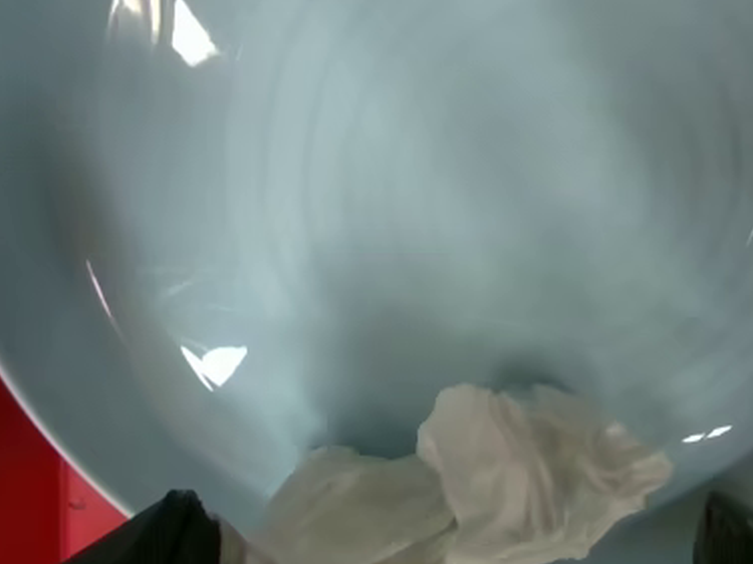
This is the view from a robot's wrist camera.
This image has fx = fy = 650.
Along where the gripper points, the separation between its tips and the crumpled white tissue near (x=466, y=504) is 0.009 m.
